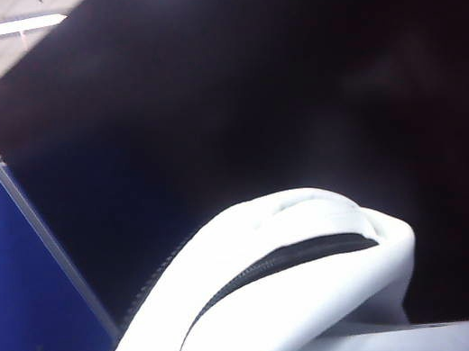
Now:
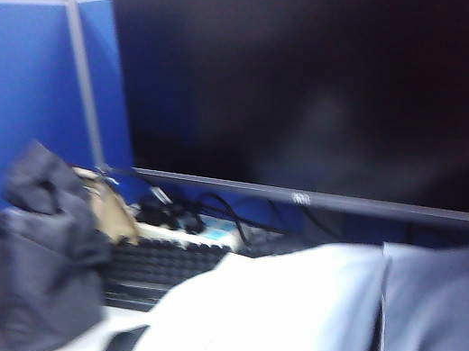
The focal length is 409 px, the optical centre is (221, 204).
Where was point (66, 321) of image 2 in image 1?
out of view
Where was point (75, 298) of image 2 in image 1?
out of view
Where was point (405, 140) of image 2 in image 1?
out of view
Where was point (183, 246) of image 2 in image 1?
out of view
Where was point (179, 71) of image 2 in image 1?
[135, 237]
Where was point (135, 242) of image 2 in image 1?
out of view
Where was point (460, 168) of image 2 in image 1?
out of view
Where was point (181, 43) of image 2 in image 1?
[122, 207]
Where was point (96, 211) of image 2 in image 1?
out of view
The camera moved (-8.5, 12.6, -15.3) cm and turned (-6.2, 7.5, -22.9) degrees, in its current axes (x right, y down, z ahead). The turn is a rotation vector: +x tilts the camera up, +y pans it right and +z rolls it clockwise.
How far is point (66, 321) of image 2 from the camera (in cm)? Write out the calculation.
Match in image 1: out of view, so can't triangulate
Depth by eye ≈ 50.2 cm
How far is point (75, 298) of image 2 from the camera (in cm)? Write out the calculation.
Match in image 1: out of view, so can't triangulate
Depth by eye ≈ 51.0 cm
